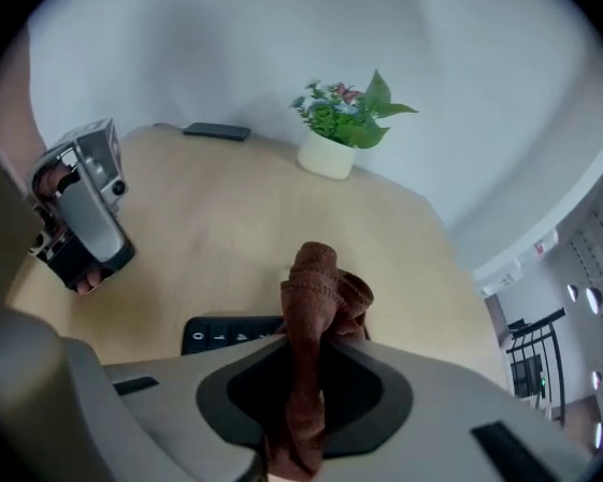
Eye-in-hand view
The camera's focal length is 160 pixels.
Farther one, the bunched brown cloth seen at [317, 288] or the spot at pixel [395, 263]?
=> the spot at pixel [395, 263]
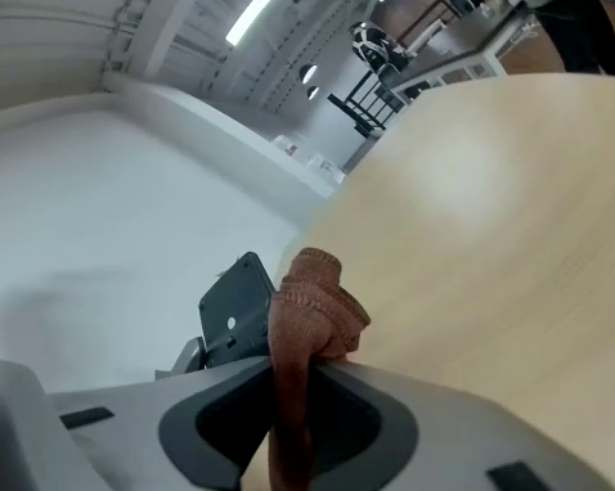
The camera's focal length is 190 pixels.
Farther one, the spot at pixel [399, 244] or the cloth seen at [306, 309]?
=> the spot at pixel [399, 244]
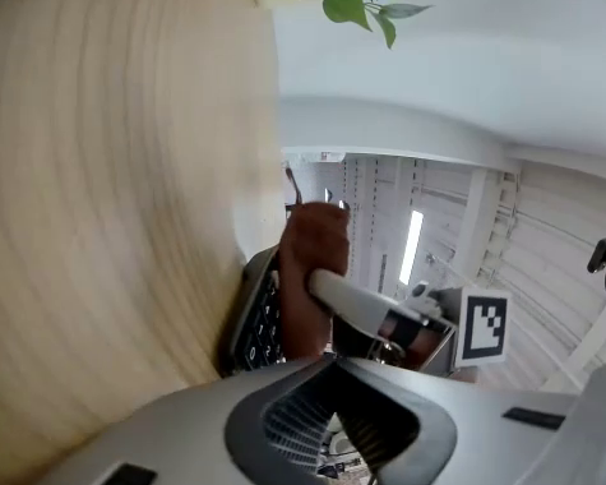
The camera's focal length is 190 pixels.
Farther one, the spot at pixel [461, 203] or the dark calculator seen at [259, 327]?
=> the spot at pixel [461, 203]
